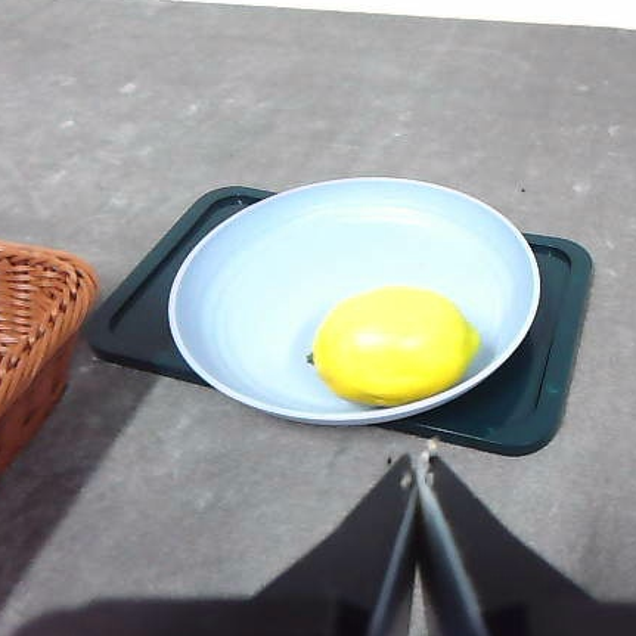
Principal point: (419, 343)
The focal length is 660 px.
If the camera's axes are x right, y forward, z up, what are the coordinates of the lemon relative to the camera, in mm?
[-11, 292, -1]
